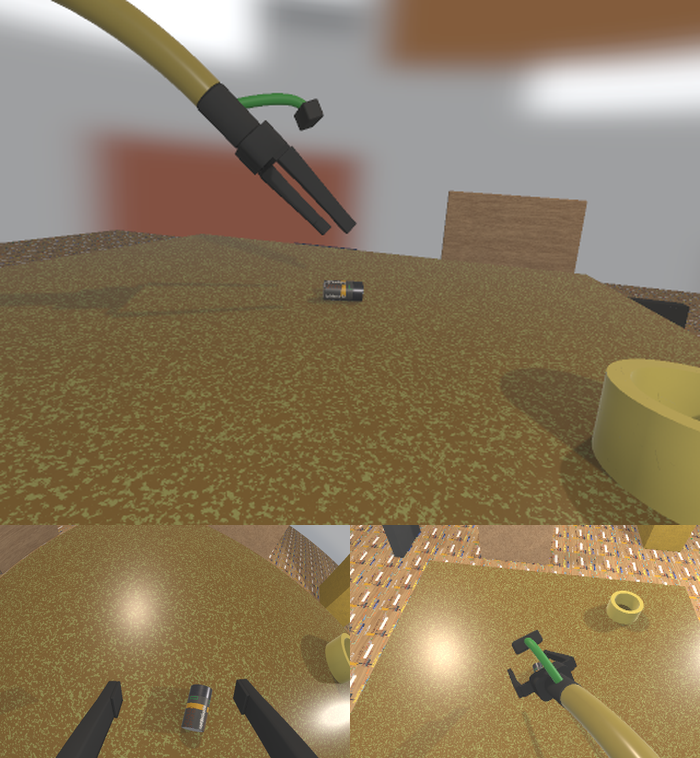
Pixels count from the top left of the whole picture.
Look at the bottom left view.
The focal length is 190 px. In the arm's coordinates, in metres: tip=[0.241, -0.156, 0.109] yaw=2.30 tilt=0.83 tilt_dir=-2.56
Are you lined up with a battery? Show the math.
Battery: at (197, 708)
Where the gripper would land if lowered vertically: (162, 708)
Error right in the image ≈ 0.034 m
Error up in the image ≈ -0.004 m
Image right, in the arm's axes = (cos(yaw), sin(yaw)) = (cos(2.30), sin(2.30)) = (-0.666, 0.746)
Image up, in the arm's axes = (-sin(yaw), cos(yaw)) = (-0.746, -0.666)
Move = error right · image right + error up · image up = 0.034 · (-0.666, 0.746) + (-0.004) · (-0.746, -0.666) = (-0.020, 0.028) m
Target = tip + move = (0.241, -0.156) + (-0.020, 0.028) = (0.221, -0.128) m
Distance to move = √((-0.020)² + 0.028²) = 0.034 m
Lined up (within 0.02 m)? 0.034 ≥ 0.02, so no
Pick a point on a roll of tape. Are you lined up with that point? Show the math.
Roll of tape: at (341, 660)
Where the gripper would land if lowered vertically: (162, 708)
Error right in the image ≈ 0.346 m
Error up in the image ≈ 0.065 m
Image right, in the arm's axes = (cos(yaw), sin(yaw)) = (cos(2.30), sin(2.30)) = (-0.666, 0.746)
Image up, in the arm's axes = (-sin(yaw), cos(yaw)) = (-0.746, -0.666)
Move = error right · image right + error up · image up = 0.346 · (-0.666, 0.746) + 0.065 · (-0.746, -0.666) = (-0.279, 0.215) m
Target = tip + move = (0.241, -0.156) + (-0.279, 0.215) = (-0.038, 0.059) m
Distance to move = √((-0.279)² + 0.215²) = 0.352 m
Lined up (within 0.02 m)? 0.352 ≥ 0.02, so no
